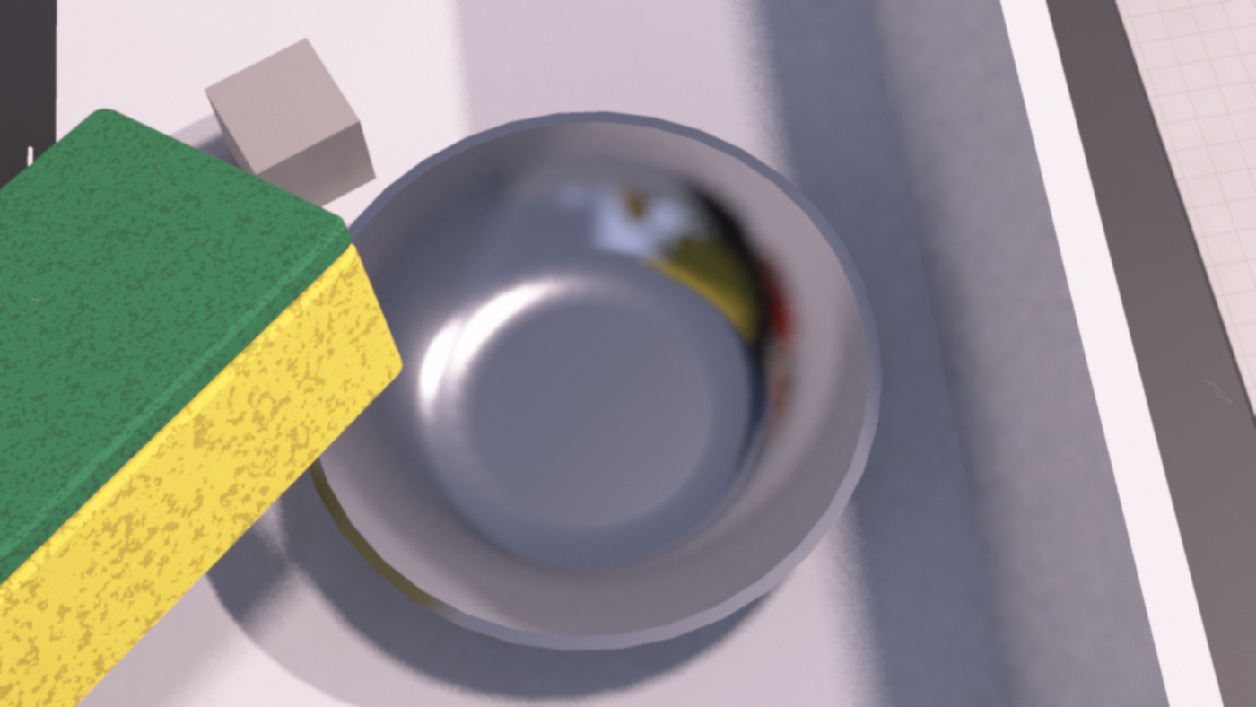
Query: Which one's nearer, the bowl at [603, 382] or pixel [135, 520]?
Result: pixel [135, 520]
Query: Let me know the depth of the cube at [293, 126]. Answer in cm. Number only.
Result: 45.5
Query: How far is pixel [1216, 35] from where the picture was taken? Answer in cm. Number only.
Result: 136.4
Query: Which is the more faraway one, pixel [231, 458] or pixel [896, 493]?
Result: pixel [896, 493]
Query: What distance is there between the cube at [293, 126] and the bowl at [603, 382]? Answer in cm. Number only.
Result: 9.7
